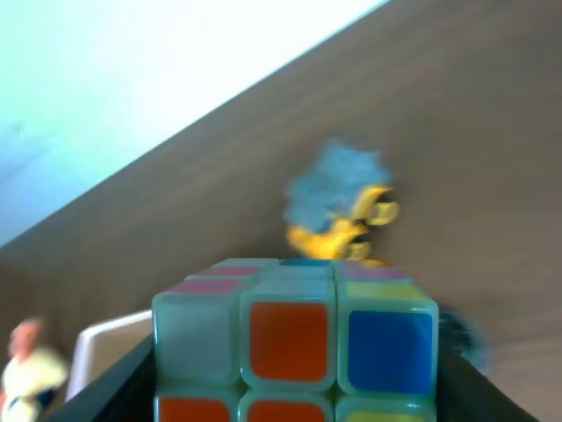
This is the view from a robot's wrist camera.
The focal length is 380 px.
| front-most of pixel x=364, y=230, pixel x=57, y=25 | Pixel x=364, y=230. |
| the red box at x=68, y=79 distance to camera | Not visible. |
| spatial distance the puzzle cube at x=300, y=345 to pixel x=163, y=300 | 2.9cm. |
